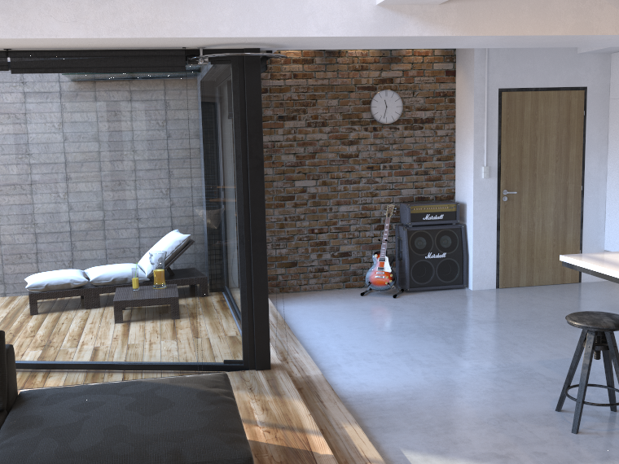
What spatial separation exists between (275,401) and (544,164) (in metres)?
4.84

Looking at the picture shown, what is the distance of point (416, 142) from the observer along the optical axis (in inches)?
313

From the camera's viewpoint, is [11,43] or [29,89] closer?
[11,43]

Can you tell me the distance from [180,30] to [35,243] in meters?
1.86

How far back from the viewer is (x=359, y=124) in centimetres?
780

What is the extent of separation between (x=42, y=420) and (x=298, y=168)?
199 inches

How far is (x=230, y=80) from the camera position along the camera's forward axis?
4.50 m

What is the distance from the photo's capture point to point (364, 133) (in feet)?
25.7

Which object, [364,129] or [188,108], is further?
[364,129]

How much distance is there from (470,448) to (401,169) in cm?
442

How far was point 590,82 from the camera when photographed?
7796mm

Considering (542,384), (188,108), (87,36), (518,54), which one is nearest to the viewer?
(87,36)

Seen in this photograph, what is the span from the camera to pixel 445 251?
7814 millimetres

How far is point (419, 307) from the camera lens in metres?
7.13

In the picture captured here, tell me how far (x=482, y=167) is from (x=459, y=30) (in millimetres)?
3654

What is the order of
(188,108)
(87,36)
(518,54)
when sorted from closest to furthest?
(87,36) → (188,108) → (518,54)

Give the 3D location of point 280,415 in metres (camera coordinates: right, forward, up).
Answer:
(-0.16, 3.94, -1.01)

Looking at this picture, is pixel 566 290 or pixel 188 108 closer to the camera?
pixel 188 108

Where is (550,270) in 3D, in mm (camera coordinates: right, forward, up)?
(2626, 7966, -423)

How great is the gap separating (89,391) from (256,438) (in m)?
0.88

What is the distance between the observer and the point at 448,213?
7818mm

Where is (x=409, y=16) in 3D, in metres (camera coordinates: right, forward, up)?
(0.56, 4.09, 1.21)

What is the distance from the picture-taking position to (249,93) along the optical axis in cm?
445
